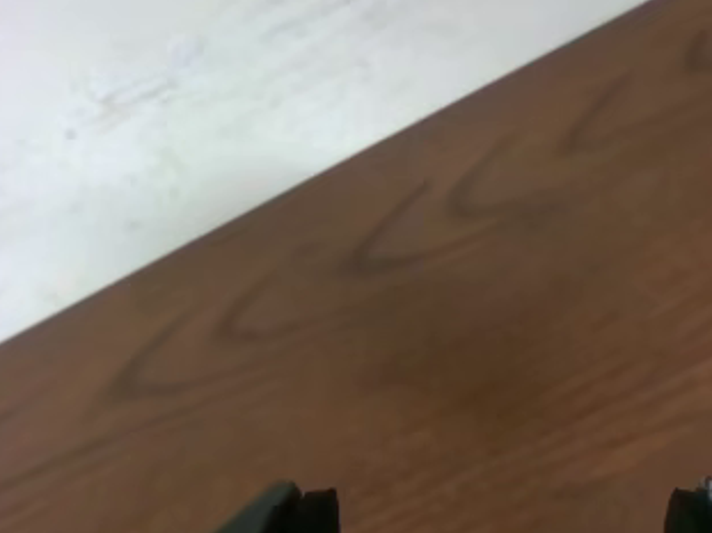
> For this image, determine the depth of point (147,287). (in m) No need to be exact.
0.65
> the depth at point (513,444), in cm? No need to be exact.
48
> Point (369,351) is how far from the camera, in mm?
553
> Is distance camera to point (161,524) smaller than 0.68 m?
yes
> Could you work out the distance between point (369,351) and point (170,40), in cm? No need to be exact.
25
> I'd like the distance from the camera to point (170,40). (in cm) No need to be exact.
53
